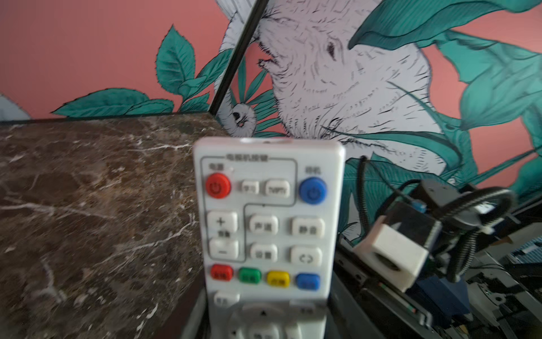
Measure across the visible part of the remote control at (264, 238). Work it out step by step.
Real size ≈ 4.6 cm
Edge pixels: (201, 238), (335, 238)
Size in pixels = 335 − 201 = 134 px
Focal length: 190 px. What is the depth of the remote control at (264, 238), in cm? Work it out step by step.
Depth = focal length × real size / size in pixels = 190 × 4.6 / 134 = 6.5 cm
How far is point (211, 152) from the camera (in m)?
0.060
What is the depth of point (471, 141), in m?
0.541
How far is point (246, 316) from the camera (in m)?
0.072
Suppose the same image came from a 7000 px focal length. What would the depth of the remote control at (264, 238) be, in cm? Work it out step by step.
Depth = focal length × real size / size in pixels = 7000 × 4.6 / 134 = 240.3 cm
